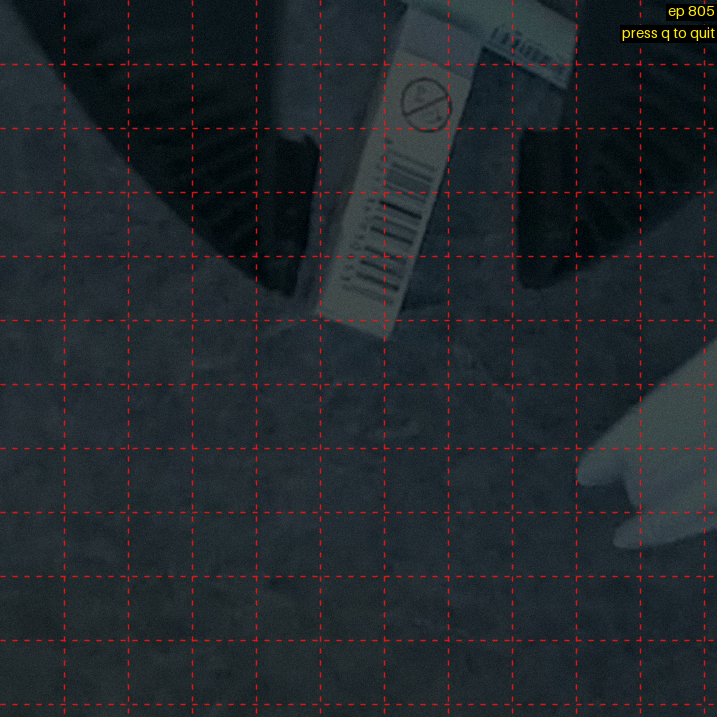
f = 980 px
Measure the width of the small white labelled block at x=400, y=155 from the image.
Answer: approx. 16mm
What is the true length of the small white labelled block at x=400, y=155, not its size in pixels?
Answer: approx. 59mm
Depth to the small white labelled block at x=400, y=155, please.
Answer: approx. 183mm
